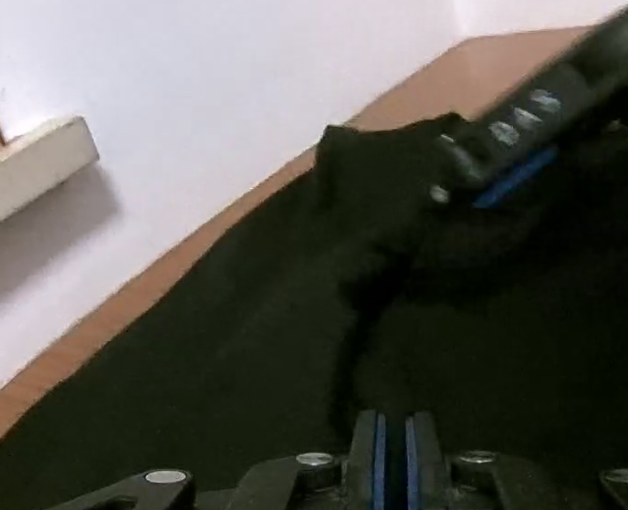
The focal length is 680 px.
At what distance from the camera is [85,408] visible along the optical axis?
30.3cm

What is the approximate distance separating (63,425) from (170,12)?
0.911 feet

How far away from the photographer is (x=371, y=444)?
4.32 inches

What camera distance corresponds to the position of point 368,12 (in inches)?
23.41

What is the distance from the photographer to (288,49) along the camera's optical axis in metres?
0.522

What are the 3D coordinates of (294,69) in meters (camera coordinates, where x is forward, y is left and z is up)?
(0.527, 0.017, 0.147)

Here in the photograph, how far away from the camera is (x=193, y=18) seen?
1.473 feet

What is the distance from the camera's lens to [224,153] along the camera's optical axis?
47.7 cm

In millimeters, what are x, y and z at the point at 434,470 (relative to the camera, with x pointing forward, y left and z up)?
(99, -18, -33)

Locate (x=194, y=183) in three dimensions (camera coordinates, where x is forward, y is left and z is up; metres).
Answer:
(0.458, 0.082, 0.048)

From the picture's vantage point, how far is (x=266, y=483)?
0.303ft

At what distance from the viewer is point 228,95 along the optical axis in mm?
477

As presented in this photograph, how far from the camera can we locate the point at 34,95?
365 millimetres
